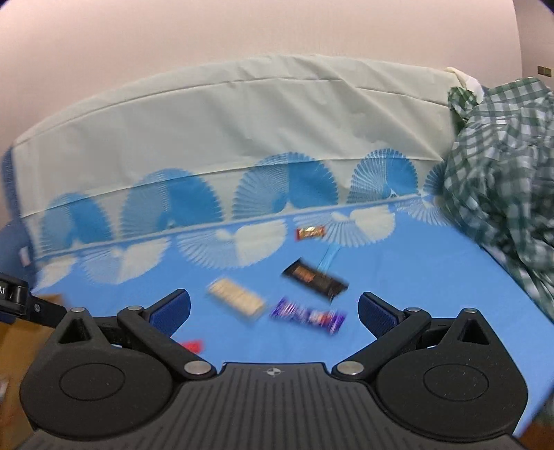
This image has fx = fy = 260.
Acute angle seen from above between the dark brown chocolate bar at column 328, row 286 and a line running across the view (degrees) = 43
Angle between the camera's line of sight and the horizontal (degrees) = 32
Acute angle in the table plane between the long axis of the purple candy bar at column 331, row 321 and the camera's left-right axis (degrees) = 26
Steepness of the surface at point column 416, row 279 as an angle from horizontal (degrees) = 0
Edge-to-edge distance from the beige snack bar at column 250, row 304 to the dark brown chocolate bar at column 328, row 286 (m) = 0.09
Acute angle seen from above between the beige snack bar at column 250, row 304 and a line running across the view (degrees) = 38
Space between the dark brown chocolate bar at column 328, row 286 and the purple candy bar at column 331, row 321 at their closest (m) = 0.05
